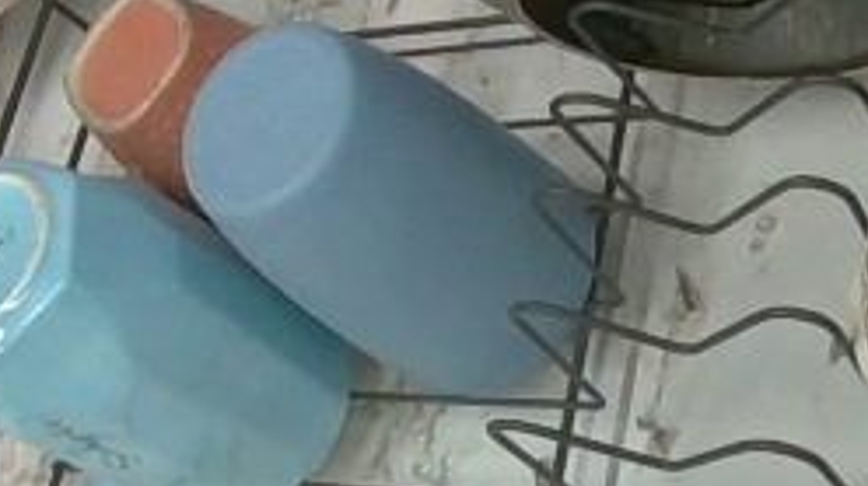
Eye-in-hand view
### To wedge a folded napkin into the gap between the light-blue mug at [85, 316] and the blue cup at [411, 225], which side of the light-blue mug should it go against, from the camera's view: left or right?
Right

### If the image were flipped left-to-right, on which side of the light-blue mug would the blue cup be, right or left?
Left

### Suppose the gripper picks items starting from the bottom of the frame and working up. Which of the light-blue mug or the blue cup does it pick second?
The blue cup

